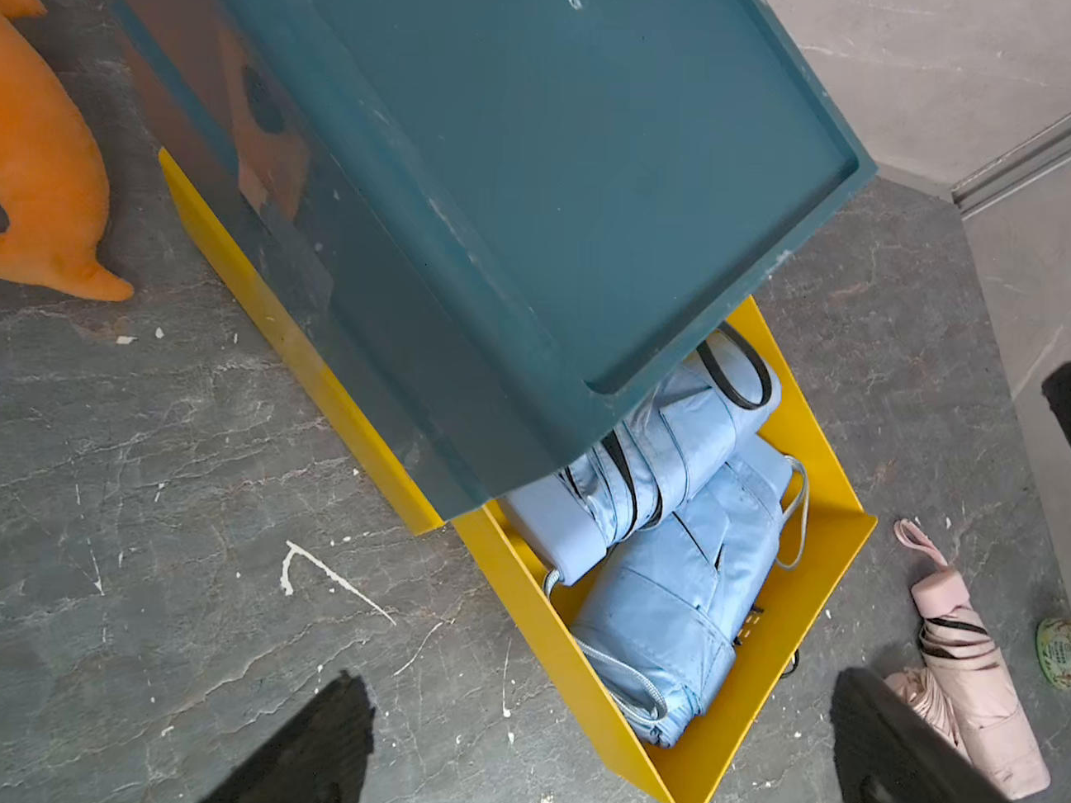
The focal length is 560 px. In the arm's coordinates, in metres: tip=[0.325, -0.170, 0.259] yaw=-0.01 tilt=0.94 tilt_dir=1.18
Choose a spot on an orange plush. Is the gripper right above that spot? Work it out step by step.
Orange plush: pixel (6, 121)
Spot straight below the gripper: (393, 656)
Offset right in the picture: about -0.200 m
Offset up in the picture: about 0.210 m
Picture right, in the arm's axes = (cos(yaw), sin(yaw)) = (cos(-0.01), sin(-0.01)) = (1.000, -0.010)
Picture up, in the arm's axes = (-sin(yaw), cos(yaw)) = (0.010, 1.000)
Move = offset right * picture right + offset up * picture up = -0.200 * (1.000, -0.010) + 0.210 * (0.010, 1.000) = (-0.198, 0.212) m
Goal = tip + move = (0.325, -0.170) + (-0.198, 0.212) = (0.127, 0.042) m
Length of the move = sqrt((-0.198)^2 + 0.212^2) = 0.290 m
Lined up (within 0.02 m)? 0.290 >= 0.02, so no
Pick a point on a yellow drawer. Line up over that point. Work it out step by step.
Yellow drawer: pixel (678, 775)
Spot straight below the gripper: (393, 656)
Offset right in the picture: about 0.102 m
Offset up in the picture: about -0.040 m
Picture right, in the arm's axes = (cos(yaw), sin(yaw)) = (cos(-0.01), sin(-0.01)) = (1.000, -0.010)
Picture up, in the arm's axes = (-sin(yaw), cos(yaw)) = (0.010, 1.000)
Move = offset right * picture right + offset up * picture up = 0.102 * (1.000, -0.010) + (-0.040) * (0.010, 1.000) = (0.102, -0.041) m
Goal = tip + move = (0.325, -0.170) + (0.102, -0.041) = (0.427, -0.211) m
Length of the move = sqrt(0.102^2 + (-0.041)^2) = 0.110 m
Lined up before the move (within 0.02 m)? 0.110 >= 0.02, so no
